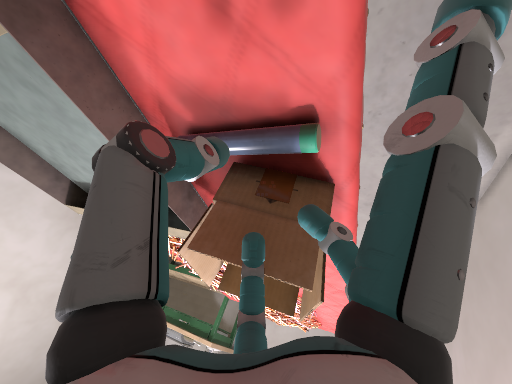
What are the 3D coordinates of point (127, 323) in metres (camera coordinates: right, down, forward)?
(-0.023, 0.023, 0.037)

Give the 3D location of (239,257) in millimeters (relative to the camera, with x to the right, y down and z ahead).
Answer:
(-18, 72, 232)

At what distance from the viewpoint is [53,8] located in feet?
0.711

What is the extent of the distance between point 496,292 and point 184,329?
2.579 m

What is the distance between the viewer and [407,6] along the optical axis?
1.493 ft

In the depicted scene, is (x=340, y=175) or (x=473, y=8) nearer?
(x=473, y=8)

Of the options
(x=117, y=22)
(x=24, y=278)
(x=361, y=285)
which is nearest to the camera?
(x=361, y=285)

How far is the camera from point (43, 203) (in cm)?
247.4

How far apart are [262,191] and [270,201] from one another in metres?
0.019

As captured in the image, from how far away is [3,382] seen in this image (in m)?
2.261

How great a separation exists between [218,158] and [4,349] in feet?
12.544

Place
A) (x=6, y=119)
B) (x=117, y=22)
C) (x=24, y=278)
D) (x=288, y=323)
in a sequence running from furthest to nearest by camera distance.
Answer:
(x=24, y=278) → (x=288, y=323) → (x=6, y=119) → (x=117, y=22)

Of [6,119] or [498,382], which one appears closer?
[6,119]

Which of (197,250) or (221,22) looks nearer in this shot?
(221,22)

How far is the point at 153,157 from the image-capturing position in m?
0.063

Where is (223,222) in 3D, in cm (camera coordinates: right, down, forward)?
(-4.1, 3.8, 26.4)

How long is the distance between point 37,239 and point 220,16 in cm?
343.5

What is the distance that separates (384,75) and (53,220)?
350.1 cm

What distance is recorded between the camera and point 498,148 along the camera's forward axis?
61.0cm

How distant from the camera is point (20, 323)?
2.354 meters

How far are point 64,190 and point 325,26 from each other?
2.658 feet

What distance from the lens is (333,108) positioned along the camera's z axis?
0.720 feet

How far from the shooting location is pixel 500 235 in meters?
0.637
